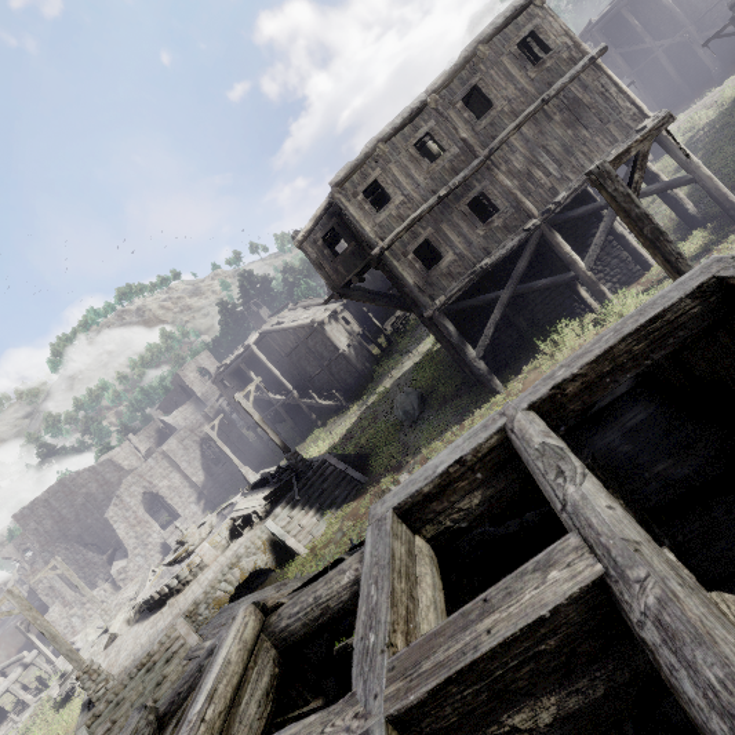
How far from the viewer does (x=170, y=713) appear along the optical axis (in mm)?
6130

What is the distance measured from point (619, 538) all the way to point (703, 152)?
100ft

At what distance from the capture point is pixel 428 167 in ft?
48.7

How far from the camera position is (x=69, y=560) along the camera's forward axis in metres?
43.4

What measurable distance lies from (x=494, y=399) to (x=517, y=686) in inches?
520

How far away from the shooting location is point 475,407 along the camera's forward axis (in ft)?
54.3

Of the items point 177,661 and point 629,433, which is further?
point 177,661

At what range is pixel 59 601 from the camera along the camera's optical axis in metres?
38.1

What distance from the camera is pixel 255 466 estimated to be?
144ft

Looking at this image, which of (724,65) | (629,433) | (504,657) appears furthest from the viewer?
(724,65)

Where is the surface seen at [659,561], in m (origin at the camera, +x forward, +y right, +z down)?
(2.51, 1.55, 1.03)

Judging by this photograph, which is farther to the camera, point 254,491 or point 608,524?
point 254,491

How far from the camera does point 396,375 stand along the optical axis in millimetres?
30821

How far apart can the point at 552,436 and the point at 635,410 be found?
599cm

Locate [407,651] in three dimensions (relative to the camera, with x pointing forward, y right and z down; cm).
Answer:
(328, 27, 200)

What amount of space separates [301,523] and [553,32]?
19484 mm

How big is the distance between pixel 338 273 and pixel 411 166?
16.7 ft

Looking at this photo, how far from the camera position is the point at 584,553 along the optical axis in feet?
9.39

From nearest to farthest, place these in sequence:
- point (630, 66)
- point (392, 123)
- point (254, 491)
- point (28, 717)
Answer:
1. point (392, 123)
2. point (254, 491)
3. point (28, 717)
4. point (630, 66)

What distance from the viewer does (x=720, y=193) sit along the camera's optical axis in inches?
567

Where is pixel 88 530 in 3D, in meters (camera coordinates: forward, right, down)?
(52.78, -33.51, 19.39)

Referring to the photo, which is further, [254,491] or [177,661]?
[254,491]

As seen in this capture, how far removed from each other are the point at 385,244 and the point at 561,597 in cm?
1351
